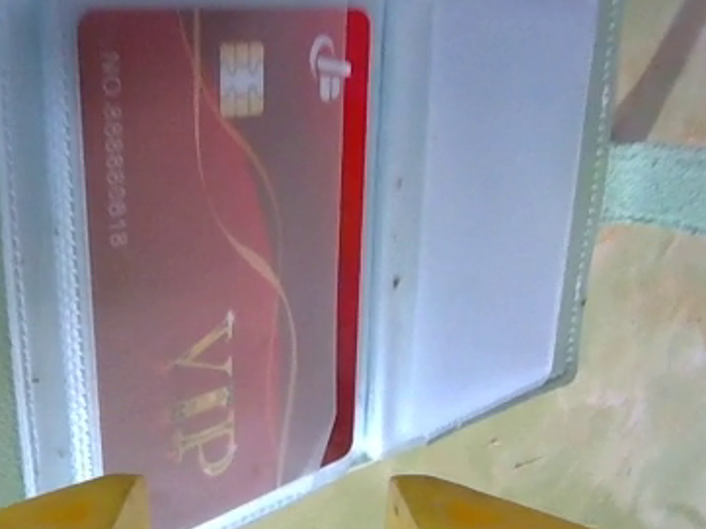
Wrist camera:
Prompt: Suppose the image is mirrored across its horizontal midline. Is the card holder at (x=492, y=188) then left or right of centre?
Response: Right

Prompt: If the card holder at (x=492, y=188) swapped spots with whatever lies at the centre of the frame, would the centre item head left or right?
Response: Right

